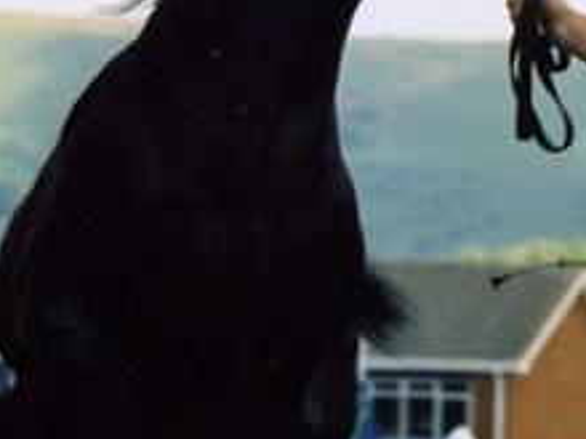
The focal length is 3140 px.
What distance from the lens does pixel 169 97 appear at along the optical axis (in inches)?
271

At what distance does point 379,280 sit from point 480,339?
4103cm

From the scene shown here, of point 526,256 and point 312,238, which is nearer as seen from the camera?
point 312,238

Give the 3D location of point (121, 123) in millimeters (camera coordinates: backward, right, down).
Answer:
(-6935, -378, -211)

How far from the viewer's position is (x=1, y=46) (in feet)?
190

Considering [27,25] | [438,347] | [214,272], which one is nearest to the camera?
[214,272]

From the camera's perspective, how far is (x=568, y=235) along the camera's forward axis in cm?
6531

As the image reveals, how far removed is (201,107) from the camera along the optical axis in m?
6.81

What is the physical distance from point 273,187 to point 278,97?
197mm

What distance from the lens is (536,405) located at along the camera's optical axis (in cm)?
4755

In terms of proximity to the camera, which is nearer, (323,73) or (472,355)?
(323,73)

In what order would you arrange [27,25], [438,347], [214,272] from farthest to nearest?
[27,25] > [438,347] > [214,272]

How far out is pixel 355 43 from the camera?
70169 mm

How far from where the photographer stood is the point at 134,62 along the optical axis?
276 inches

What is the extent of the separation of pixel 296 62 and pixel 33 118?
176ft

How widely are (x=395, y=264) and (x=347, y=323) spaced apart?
41838mm

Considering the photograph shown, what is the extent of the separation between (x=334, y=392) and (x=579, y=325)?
4208cm

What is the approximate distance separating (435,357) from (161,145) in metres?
41.2

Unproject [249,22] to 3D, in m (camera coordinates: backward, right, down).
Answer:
(-6.82, -0.10, -0.43)

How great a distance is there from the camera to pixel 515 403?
159 ft

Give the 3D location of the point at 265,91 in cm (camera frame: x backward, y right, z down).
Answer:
(-677, -6, -28)

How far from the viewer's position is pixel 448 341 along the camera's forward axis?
157 feet

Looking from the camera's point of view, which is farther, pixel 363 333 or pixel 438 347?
pixel 438 347
